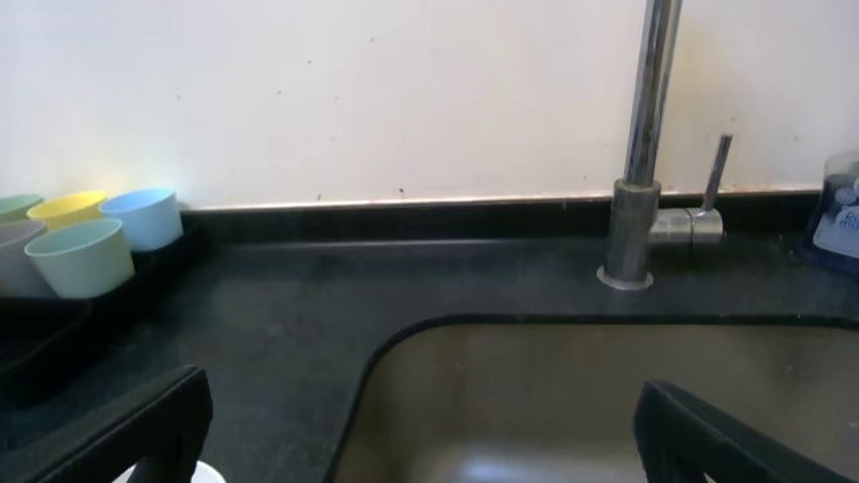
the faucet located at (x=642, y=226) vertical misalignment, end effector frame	down 86 mm
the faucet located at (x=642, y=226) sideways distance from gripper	right 176 mm
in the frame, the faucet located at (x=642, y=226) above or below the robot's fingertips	above
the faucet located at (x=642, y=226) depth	369 mm
